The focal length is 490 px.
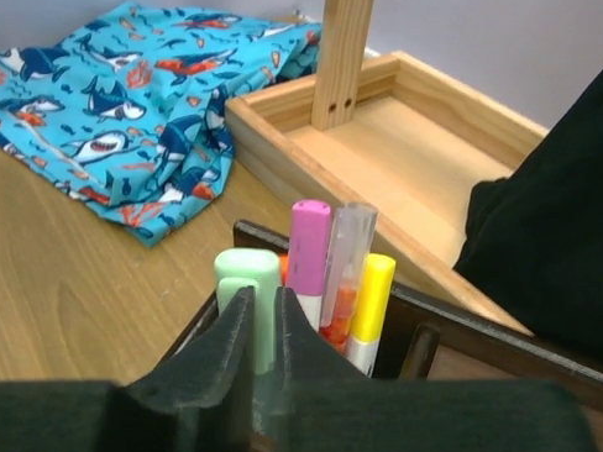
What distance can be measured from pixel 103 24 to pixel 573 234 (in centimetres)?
58.2

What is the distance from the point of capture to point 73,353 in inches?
12.05

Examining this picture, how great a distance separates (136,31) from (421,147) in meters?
0.392

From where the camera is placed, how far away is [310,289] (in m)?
0.159

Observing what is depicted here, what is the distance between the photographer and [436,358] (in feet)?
0.583

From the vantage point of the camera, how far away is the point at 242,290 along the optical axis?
0.476ft

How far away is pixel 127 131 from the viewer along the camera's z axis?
48.7 cm

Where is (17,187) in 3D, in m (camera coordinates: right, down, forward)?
(-0.250, -0.034, 0.416)

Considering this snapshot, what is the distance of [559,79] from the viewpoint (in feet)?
1.662

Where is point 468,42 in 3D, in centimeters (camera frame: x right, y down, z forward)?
(19.5, -21.4, 57.4)

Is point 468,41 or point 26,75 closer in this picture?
point 26,75

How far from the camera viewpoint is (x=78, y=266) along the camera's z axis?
1.178ft

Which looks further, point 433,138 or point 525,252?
point 433,138

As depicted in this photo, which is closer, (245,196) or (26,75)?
(245,196)

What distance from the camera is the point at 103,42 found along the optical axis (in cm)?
59.0

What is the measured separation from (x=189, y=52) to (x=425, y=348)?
1.589ft

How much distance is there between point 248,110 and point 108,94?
18.5cm

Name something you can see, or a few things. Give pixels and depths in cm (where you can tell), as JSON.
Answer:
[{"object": "pink marker", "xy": [310, 240], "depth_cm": 15.3}, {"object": "clear-capped orange marker", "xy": [346, 245]}, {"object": "pale green marker", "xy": [246, 268], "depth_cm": 15.8}, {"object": "yellow marker", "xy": [375, 288], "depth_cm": 16.9}]
